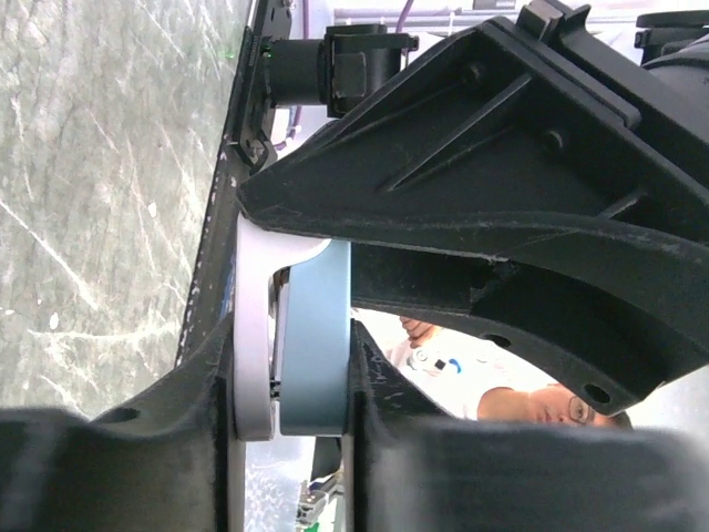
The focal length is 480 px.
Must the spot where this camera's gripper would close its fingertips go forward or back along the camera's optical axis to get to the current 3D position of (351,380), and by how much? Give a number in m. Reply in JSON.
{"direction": "back", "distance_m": 0.045}

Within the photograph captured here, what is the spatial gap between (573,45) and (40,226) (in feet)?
0.777

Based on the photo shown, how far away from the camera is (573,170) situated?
0.403 feet

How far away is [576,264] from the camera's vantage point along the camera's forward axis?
0.112 m

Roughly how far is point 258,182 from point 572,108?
0.078 metres

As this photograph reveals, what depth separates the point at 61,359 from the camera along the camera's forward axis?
0.246m

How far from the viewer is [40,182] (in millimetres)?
224

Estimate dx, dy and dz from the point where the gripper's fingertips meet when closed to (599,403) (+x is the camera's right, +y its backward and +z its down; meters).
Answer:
(0.092, -0.004, 0.024)

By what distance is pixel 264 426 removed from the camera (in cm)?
10.5

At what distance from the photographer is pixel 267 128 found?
486mm

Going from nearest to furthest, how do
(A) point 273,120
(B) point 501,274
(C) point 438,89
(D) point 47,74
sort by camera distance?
(C) point 438,89 → (B) point 501,274 → (D) point 47,74 → (A) point 273,120

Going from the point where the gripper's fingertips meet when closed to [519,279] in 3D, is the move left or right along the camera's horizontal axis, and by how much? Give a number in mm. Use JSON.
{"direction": "right", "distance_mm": 68}

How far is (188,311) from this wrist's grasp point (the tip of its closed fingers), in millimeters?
261

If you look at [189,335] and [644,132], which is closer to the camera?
[644,132]

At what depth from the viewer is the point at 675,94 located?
0.121m

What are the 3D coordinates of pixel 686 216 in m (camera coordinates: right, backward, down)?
(0.071, -0.107, -0.011)

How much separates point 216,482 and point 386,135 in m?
0.092

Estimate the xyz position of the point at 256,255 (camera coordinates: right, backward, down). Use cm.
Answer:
(-2.5, -11.9, -0.3)

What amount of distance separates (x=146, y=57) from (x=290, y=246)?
250 millimetres

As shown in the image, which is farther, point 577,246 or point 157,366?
point 157,366

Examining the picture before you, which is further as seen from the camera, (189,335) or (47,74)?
(189,335)

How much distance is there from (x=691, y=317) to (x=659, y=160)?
0.035m

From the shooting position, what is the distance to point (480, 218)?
0.370 ft

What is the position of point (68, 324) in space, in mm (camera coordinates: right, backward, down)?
(-157, -249, 32)

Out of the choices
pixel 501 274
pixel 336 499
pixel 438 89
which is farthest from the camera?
pixel 336 499

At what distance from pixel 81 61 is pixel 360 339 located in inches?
9.09

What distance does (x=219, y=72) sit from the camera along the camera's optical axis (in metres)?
0.401
